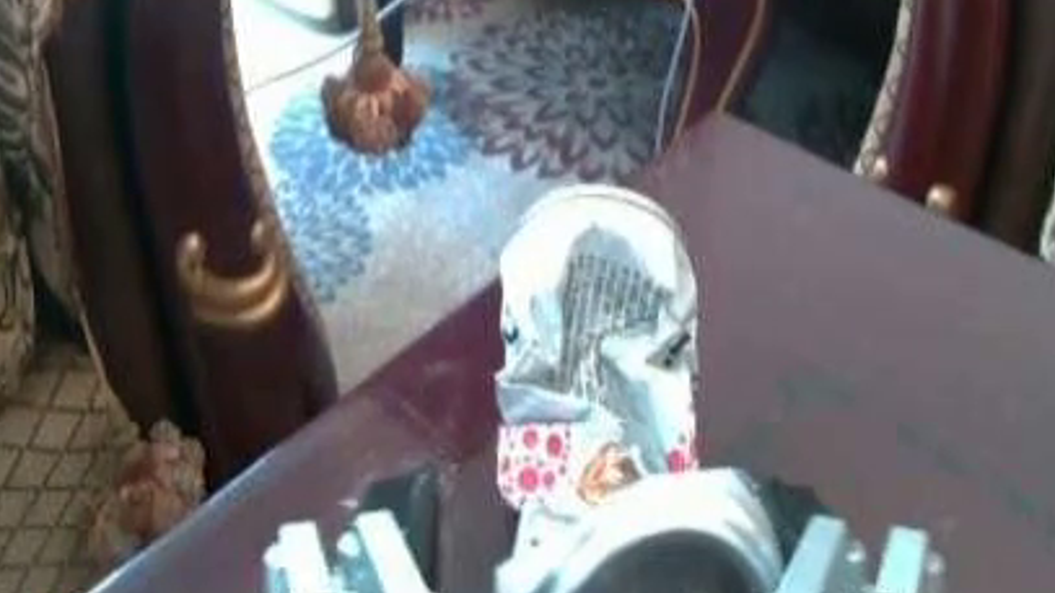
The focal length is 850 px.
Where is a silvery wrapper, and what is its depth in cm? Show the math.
Position in the image: (594, 384)
Edges: (506, 352), (695, 352)
Size in the image = 695 - 506 = 189 px
Actual size ≈ 4.4 cm
Distance from the camera = focal length · actual size / size in the image = 850 · 4.4 / 189 = 19.8 cm
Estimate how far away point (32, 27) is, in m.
0.508
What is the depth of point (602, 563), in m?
0.155
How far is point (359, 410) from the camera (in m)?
0.256
